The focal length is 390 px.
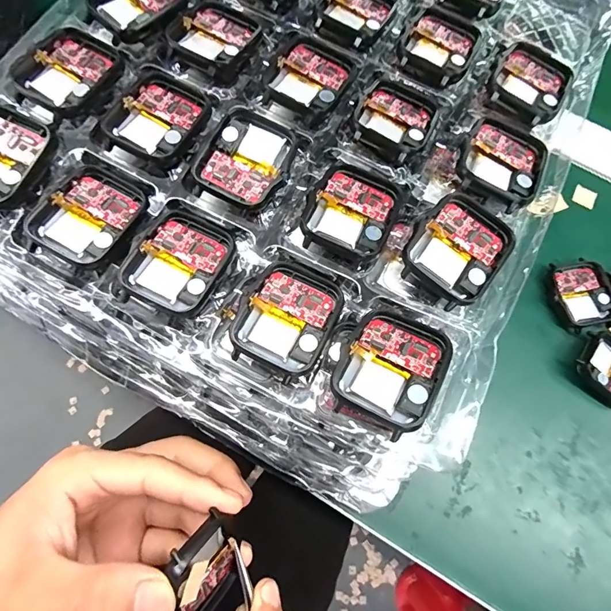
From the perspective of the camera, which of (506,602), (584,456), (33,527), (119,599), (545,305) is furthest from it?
(545,305)

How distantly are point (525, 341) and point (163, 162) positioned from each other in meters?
0.241

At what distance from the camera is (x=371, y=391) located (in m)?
0.146

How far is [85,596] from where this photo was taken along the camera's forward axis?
145 millimetres

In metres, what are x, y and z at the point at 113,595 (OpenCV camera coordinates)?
(-0.072, 0.109, 0.145)

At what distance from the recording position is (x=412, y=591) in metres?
0.828

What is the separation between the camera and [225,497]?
0.177m

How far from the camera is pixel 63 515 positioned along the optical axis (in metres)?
0.173

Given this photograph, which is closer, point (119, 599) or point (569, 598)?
point (119, 599)

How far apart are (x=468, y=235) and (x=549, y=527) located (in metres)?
0.183

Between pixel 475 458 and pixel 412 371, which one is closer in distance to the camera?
pixel 412 371

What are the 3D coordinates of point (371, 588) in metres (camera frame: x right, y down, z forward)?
(0.145, 0.615, 0.841)

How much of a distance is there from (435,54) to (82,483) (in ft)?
0.900

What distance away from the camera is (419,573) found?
0.847 metres

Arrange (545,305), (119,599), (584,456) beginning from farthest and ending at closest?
(545,305), (584,456), (119,599)

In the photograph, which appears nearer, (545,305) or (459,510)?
(459,510)

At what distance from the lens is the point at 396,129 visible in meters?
0.188

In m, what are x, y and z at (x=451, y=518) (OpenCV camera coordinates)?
(0.085, 0.124, 0.225)

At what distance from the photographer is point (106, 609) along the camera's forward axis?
0.470 feet

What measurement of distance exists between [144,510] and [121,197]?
0.538ft

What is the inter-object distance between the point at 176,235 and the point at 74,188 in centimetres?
4.9

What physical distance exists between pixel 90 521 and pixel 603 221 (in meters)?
0.376

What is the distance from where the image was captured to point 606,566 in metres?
0.220
